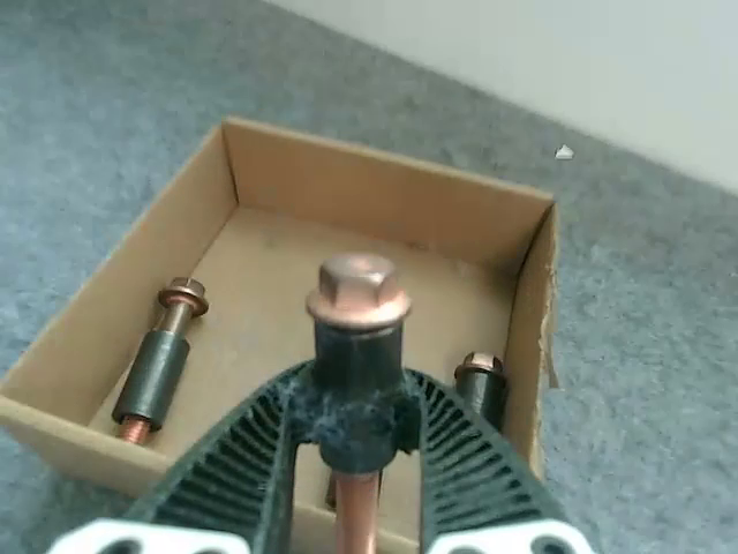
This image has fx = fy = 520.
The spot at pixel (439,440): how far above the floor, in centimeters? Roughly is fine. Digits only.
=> 10
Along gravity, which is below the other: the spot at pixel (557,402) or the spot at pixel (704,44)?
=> spot at pixel (557,402)
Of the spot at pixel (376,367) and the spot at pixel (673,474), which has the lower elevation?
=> spot at pixel (673,474)
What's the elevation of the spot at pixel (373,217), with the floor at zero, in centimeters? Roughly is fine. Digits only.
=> 2
